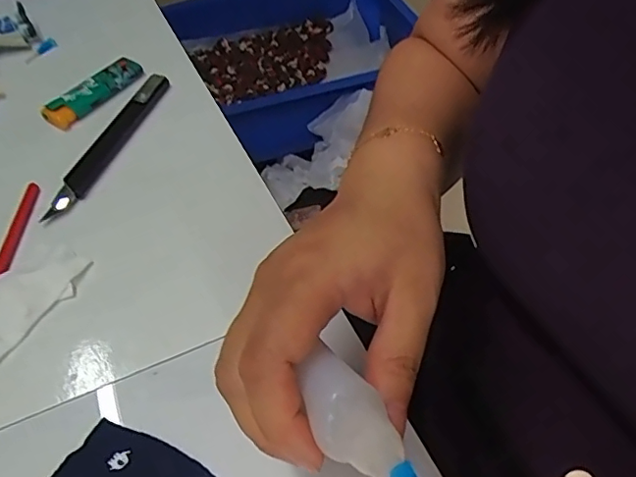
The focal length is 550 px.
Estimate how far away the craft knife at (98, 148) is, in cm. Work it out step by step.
Edge pixels: (162, 75), (49, 219)
Real size across the view ≈ 12.2 cm
Size in the image = √((162 - 49)² + (219 - 75)²) = 183 px
Depth = focal length × real size / size in the image = 550 × 12.2 / 183 = 36.7 cm
